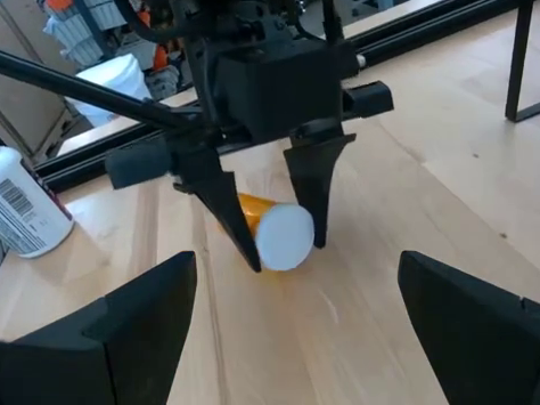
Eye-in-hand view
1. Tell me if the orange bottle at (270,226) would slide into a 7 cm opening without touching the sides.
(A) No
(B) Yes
(B)
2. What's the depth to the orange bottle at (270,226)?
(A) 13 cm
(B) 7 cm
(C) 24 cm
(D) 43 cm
(C)
